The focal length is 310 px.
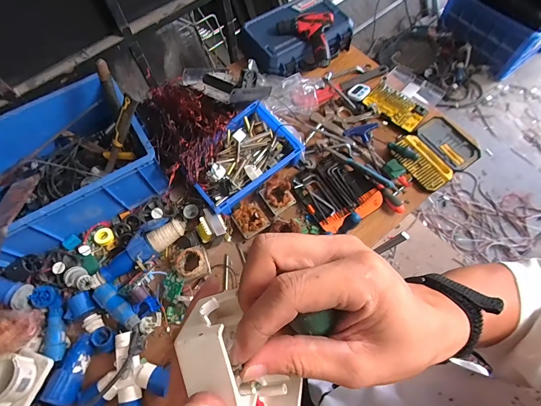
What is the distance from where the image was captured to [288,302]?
13.6 cm

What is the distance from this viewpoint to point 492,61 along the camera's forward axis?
2.244 meters

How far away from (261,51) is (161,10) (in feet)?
1.159

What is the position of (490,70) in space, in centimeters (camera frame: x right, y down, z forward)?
(159.9, -96.0, 224.6)

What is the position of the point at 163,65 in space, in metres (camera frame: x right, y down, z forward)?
(-0.474, -0.612, 1.374)

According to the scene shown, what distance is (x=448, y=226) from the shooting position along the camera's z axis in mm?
1718

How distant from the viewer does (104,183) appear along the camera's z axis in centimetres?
74.5

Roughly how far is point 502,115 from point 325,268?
265.9cm

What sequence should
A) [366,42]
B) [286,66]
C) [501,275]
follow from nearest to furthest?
[501,275] → [286,66] → [366,42]

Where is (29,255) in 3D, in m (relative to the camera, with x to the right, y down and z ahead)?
(-0.617, 0.133, 0.791)

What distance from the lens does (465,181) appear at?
1.866 m

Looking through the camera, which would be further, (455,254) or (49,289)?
(455,254)

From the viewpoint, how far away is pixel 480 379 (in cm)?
30.4

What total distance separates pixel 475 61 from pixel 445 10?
0.430 m

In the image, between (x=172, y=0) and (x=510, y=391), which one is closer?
(x=510, y=391)

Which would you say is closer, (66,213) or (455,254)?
(66,213)

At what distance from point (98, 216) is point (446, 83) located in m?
2.227

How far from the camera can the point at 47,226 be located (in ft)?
2.644

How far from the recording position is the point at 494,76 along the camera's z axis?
7.231 feet

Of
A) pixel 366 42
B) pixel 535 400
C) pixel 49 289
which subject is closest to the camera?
pixel 535 400

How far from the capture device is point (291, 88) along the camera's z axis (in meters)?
1.030

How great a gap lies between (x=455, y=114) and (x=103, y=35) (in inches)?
85.80

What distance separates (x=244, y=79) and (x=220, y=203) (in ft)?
1.335
